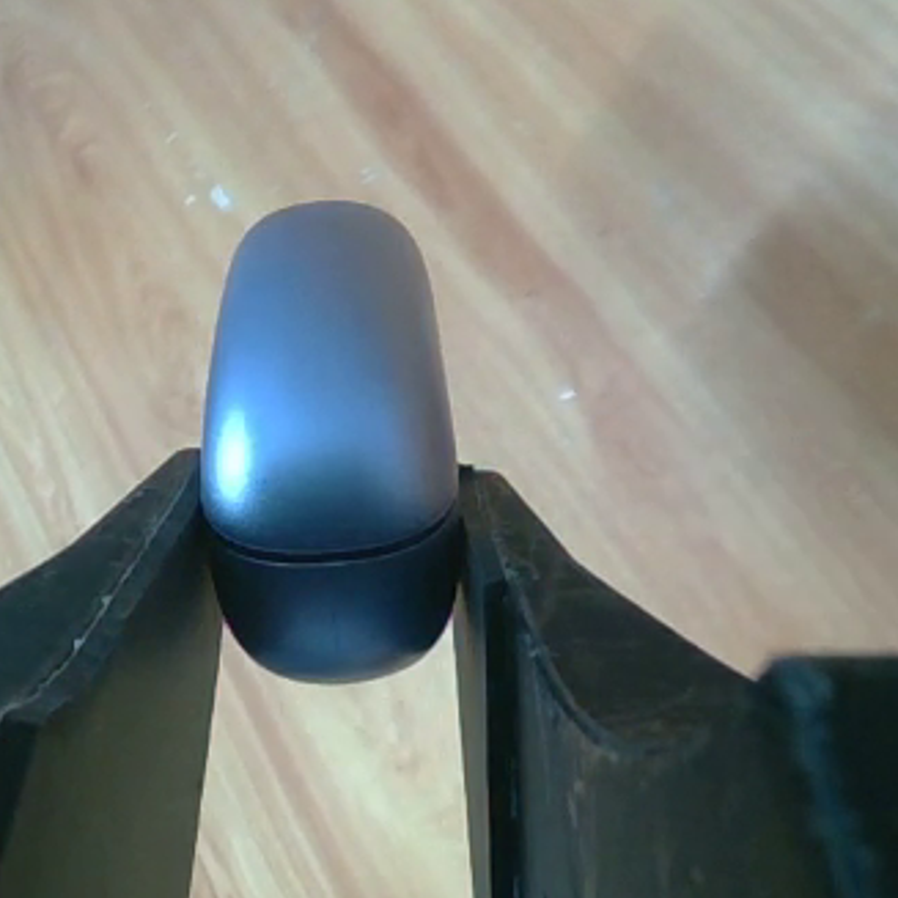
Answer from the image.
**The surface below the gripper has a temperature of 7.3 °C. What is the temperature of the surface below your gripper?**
7.3 °C

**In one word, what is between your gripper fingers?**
Case

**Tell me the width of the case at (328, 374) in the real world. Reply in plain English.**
Looks like 2.6 cm.

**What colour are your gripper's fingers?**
Black

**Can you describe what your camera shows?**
A smooth, rounded, dark grey-blue case is held between two black gripper fingers above a light wood-grain surface.

